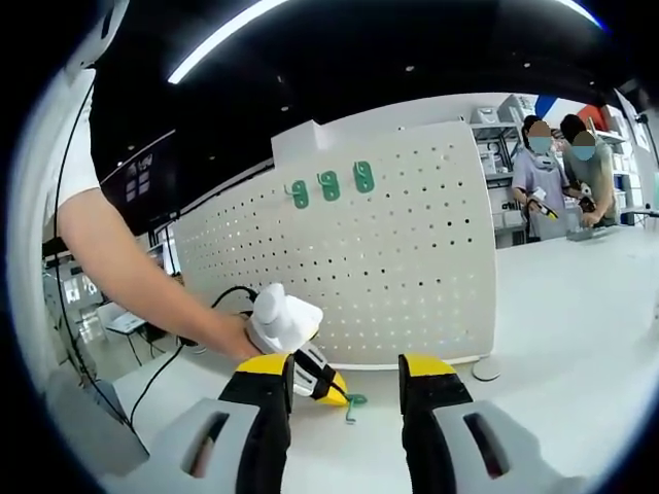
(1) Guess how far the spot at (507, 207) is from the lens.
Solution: 2.037 metres
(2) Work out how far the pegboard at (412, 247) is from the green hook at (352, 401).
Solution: 0.240 metres
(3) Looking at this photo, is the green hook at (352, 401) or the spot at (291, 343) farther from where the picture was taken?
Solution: the green hook at (352, 401)
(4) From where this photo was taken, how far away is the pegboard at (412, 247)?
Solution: 0.290 metres
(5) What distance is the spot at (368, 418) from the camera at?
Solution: 0.232 metres
